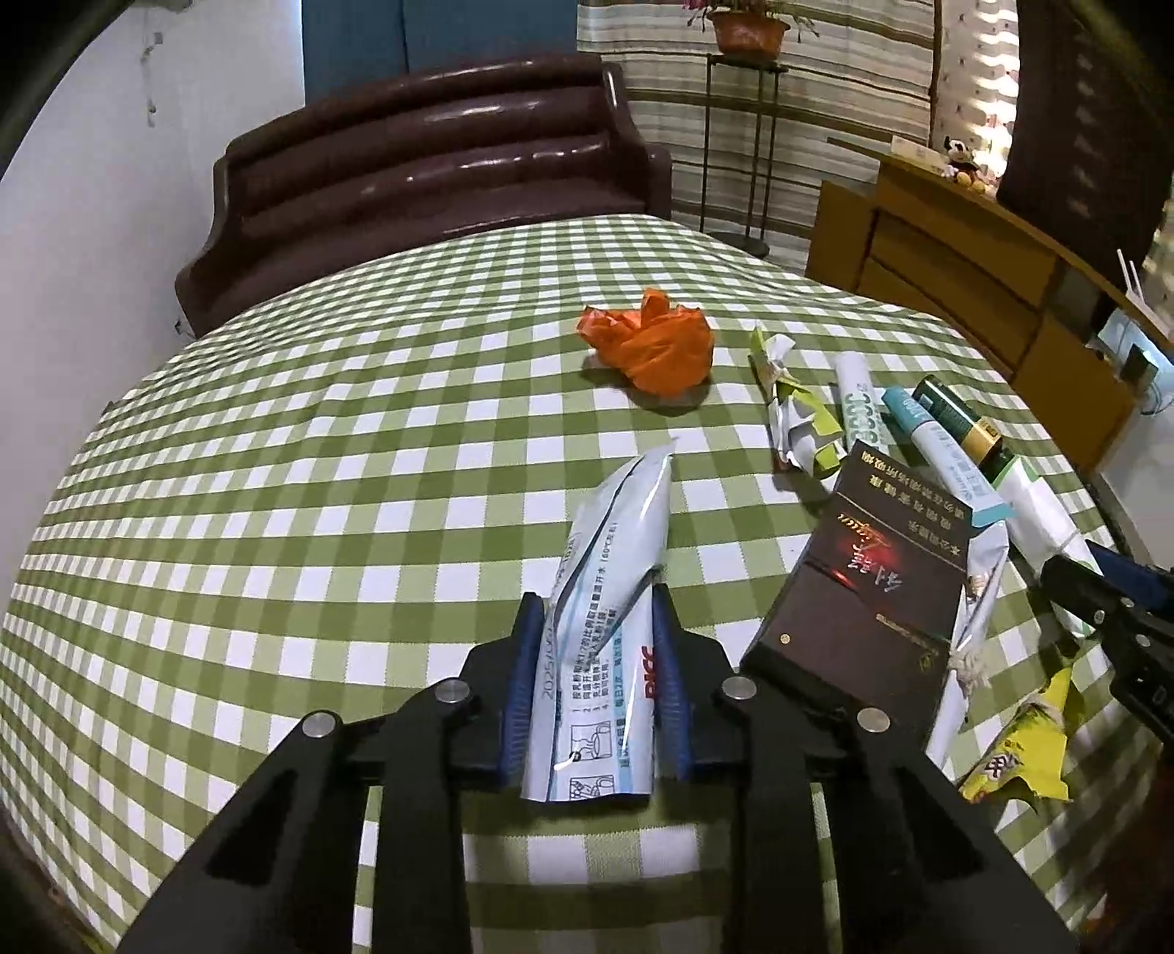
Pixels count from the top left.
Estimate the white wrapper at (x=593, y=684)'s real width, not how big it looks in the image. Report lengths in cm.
Maybe 2.6 centimetres.

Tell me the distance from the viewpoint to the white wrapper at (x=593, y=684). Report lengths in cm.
Close to 9.8 centimetres.

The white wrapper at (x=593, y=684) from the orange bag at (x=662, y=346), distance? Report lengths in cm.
I get 13.1 centimetres.

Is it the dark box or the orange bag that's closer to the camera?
It's the dark box.

